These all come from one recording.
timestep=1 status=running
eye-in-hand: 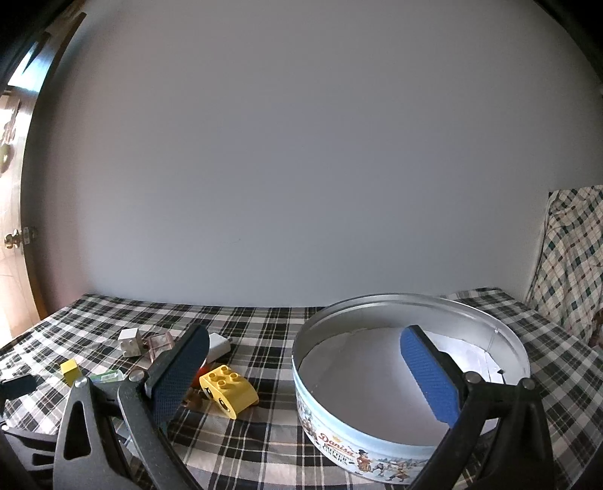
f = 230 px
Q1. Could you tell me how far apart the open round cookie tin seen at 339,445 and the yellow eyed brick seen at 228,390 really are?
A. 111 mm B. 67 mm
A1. A.

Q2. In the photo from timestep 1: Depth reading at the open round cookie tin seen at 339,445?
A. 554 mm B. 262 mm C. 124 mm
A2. C.

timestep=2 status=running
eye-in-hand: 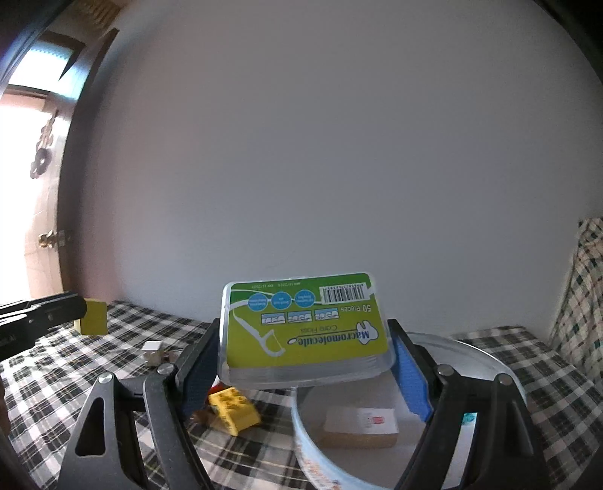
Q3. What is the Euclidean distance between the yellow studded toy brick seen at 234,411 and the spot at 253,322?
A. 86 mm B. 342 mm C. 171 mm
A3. C.

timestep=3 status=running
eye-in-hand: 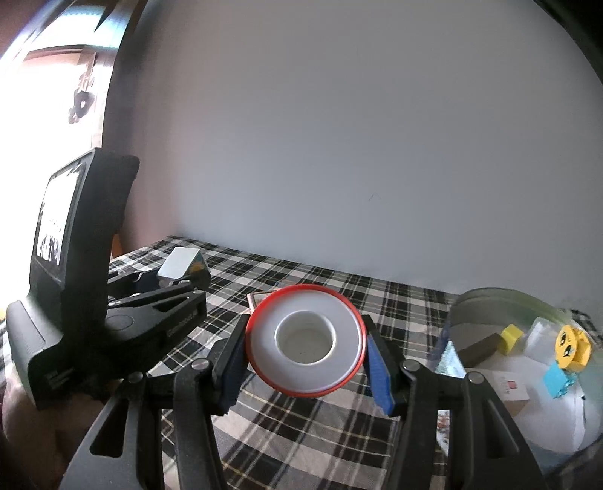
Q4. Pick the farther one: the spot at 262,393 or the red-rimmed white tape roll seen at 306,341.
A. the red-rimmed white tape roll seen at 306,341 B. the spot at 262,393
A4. B.

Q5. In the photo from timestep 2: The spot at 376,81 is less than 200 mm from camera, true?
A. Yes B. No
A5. B.

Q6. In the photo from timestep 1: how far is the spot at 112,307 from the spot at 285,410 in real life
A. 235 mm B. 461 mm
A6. B.

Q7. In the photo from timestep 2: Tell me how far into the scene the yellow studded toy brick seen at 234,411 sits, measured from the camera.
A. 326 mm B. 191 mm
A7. B.

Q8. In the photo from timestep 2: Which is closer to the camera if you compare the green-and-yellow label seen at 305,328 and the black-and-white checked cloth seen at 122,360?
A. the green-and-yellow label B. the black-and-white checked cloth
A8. A.

